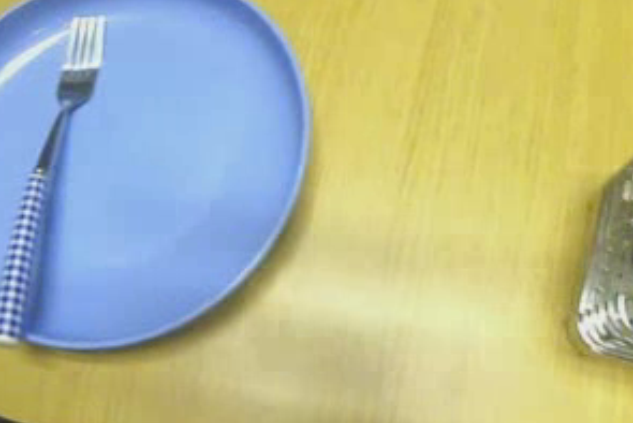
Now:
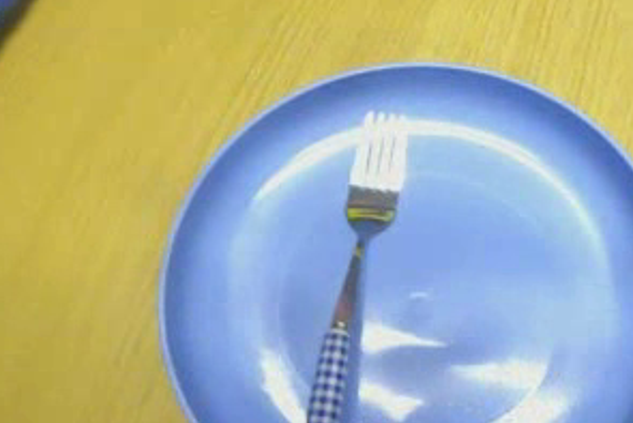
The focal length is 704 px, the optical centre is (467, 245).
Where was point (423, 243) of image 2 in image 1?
[115, 109]
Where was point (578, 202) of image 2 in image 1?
[236, 64]
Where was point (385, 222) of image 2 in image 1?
[85, 96]
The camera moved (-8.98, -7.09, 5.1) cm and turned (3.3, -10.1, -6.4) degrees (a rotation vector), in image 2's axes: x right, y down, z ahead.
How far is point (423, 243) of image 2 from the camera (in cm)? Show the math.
Match in image 1: (115, 109)
Lens distortion: too large to triangulate
Depth ≈ 28.4 cm
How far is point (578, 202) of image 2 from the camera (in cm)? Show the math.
Match in image 1: (236, 64)
Lens distortion: too large to triangulate
Depth ≈ 29.0 cm
